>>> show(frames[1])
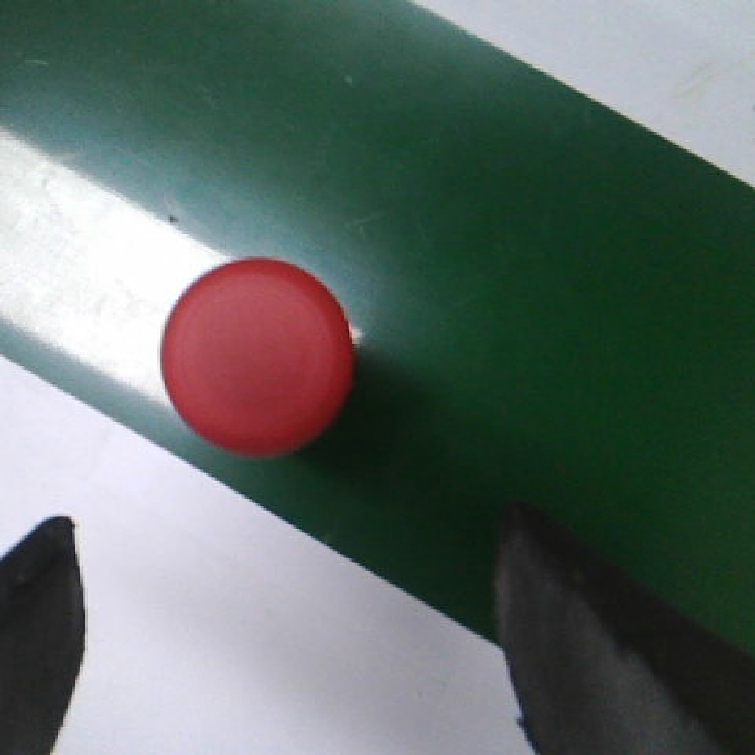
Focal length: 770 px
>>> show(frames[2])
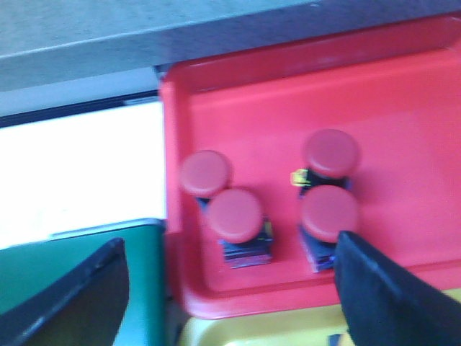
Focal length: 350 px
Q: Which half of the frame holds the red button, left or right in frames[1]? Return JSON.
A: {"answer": "left"}
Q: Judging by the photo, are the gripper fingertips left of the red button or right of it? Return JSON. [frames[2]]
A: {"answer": "left"}
